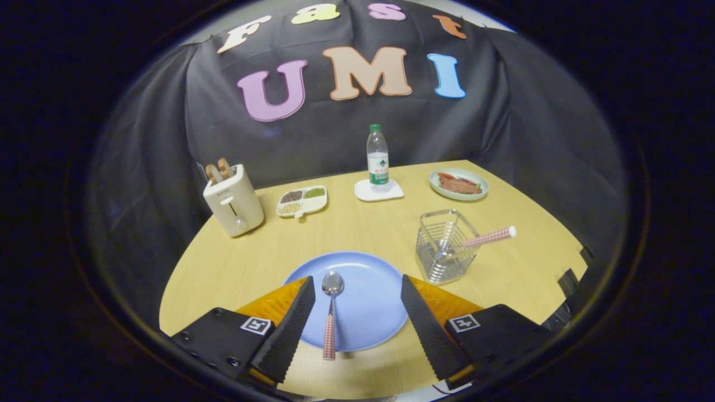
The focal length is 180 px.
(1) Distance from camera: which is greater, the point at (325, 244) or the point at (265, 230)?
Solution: the point at (265, 230)
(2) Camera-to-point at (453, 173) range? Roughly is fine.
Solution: approx. 59 cm
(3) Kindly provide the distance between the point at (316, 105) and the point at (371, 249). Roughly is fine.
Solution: approx. 62 cm
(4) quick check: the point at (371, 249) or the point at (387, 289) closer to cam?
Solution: the point at (387, 289)
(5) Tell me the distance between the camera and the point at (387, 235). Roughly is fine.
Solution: approx. 40 cm
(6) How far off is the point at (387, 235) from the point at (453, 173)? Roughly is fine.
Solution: approx. 40 cm
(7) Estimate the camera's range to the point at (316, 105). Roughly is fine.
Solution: approx. 59 cm
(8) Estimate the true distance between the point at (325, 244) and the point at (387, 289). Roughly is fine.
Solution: approx. 18 cm
